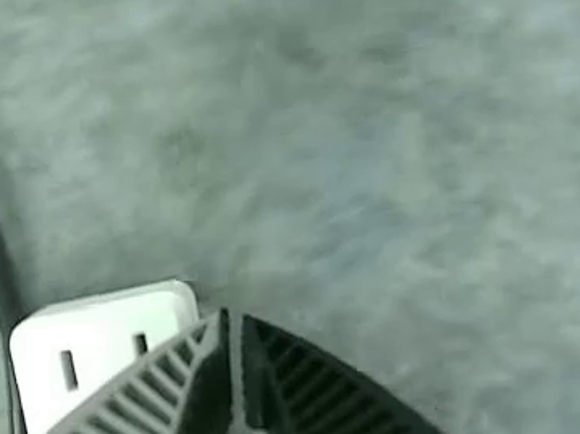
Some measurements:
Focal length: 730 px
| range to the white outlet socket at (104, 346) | 13.2 cm. |
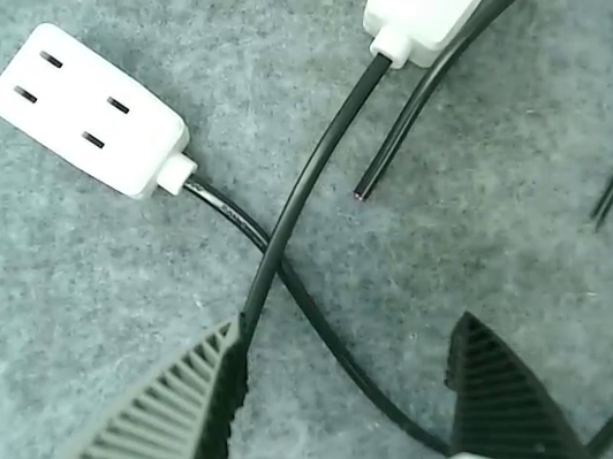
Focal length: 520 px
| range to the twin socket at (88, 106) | 12.2 cm. |
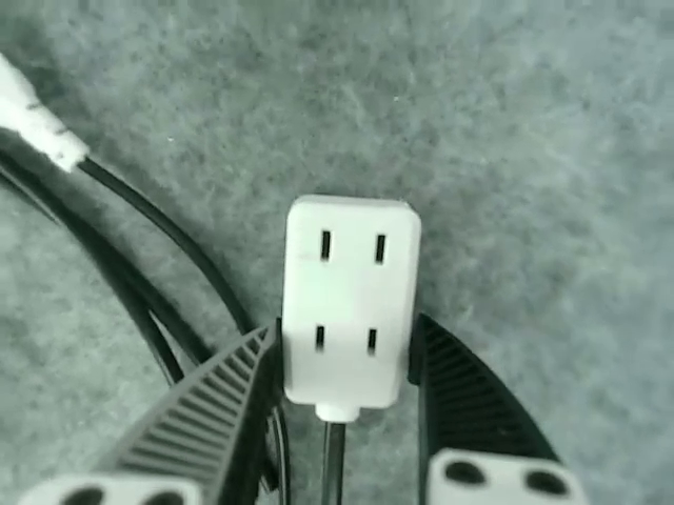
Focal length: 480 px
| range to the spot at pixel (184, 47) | 11.5 cm. |
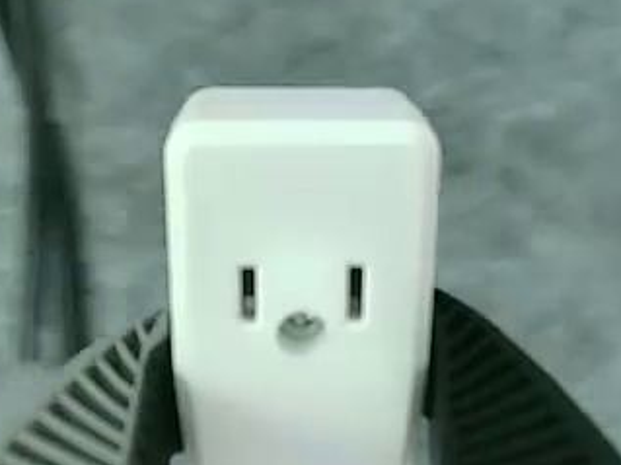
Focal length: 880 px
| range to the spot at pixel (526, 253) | 15.6 cm. |
